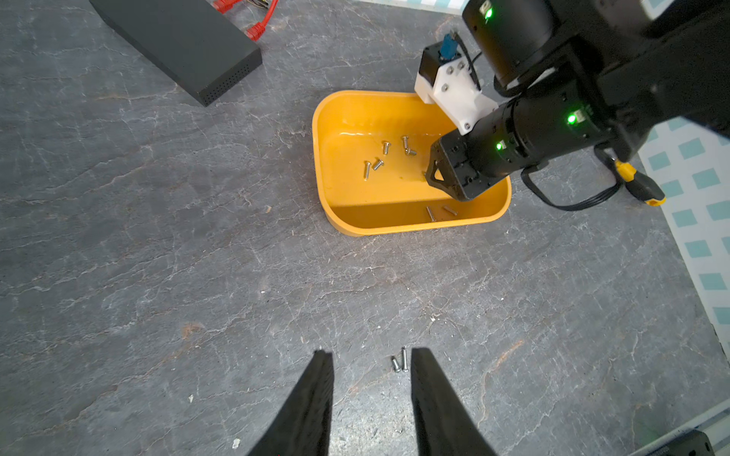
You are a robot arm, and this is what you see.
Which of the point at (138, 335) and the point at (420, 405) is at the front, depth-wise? the point at (420, 405)
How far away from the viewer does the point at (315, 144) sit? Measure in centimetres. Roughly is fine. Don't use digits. twenty-seven centimetres
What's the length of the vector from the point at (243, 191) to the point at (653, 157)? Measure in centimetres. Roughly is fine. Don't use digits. eighty-three centimetres
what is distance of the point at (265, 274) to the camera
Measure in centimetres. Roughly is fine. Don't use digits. twenty-nine centimetres
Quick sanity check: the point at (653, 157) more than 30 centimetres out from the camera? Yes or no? yes
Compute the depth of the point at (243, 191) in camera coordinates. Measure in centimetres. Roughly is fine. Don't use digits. thirty-one centimetres
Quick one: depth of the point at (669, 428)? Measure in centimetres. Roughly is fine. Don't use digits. thirty-seven centimetres
